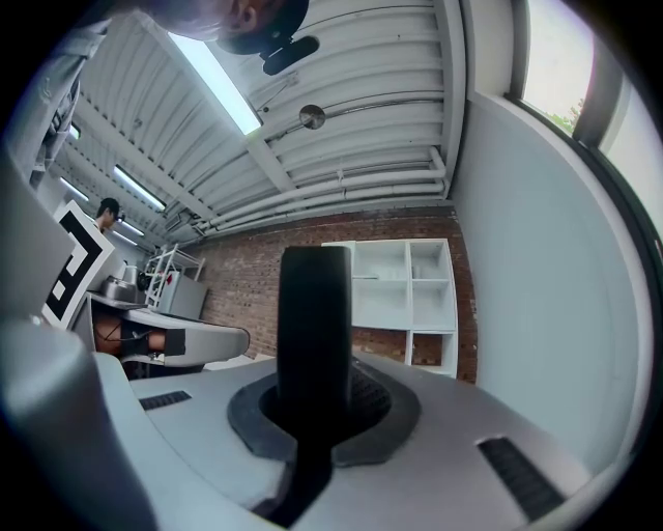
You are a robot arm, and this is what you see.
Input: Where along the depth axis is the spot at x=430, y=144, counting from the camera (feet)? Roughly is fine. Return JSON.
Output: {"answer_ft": 4}
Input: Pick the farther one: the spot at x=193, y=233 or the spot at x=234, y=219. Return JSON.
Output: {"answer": "spot at x=193, y=233"}
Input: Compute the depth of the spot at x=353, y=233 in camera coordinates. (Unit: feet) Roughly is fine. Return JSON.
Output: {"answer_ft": 5}
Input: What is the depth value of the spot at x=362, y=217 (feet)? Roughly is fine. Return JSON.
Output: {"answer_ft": 6}
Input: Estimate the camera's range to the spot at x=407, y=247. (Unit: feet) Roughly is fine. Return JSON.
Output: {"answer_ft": 4}
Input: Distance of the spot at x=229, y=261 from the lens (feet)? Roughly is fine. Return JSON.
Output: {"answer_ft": 7}
